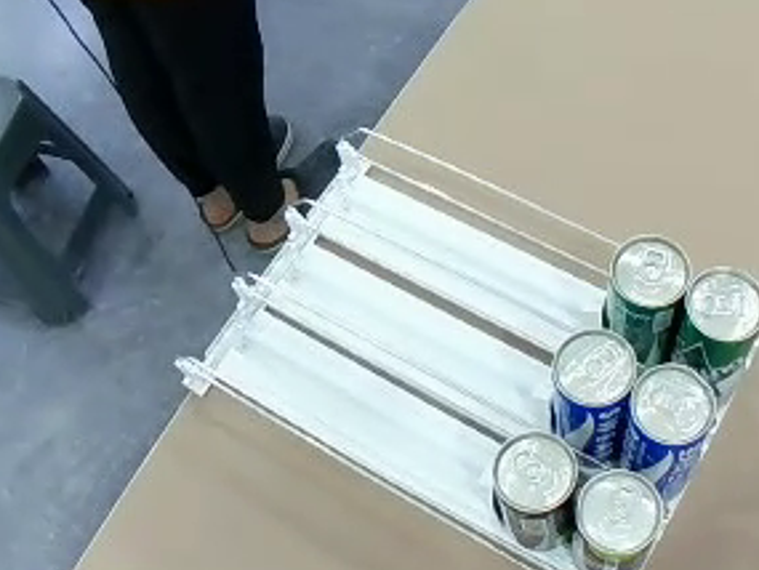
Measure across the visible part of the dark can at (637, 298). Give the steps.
True size ≈ 4.7 cm
Opposite edges: (607, 294), (681, 304)
Size in the image = √((681 - 607)² + (304 - 294)²) = 75 px
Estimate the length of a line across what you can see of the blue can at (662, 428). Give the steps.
True size ≈ 4.9 cm
Opposite edges: (630, 416), (704, 445)
Size in the image = √((704 - 630)² + (445 - 416)²) = 79 px
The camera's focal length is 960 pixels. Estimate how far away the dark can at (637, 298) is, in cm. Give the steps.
Depth = focal length × true size / size in the image = 960 × 4.7 / 75 = 60.2 cm
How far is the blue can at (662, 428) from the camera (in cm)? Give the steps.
Depth = focal length × true size / size in the image = 960 × 4.9 / 79 = 59.5 cm
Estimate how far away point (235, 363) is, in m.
0.748
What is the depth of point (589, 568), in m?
0.621
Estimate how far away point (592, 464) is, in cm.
63.5
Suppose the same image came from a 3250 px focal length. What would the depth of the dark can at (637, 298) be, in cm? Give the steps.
Depth = focal length × true size / size in the image = 3250 × 4.7 / 75 = 203.7 cm
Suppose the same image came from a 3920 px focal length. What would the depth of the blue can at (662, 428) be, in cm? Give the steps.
Depth = focal length × true size / size in the image = 3920 × 4.9 / 79 = 243.1 cm
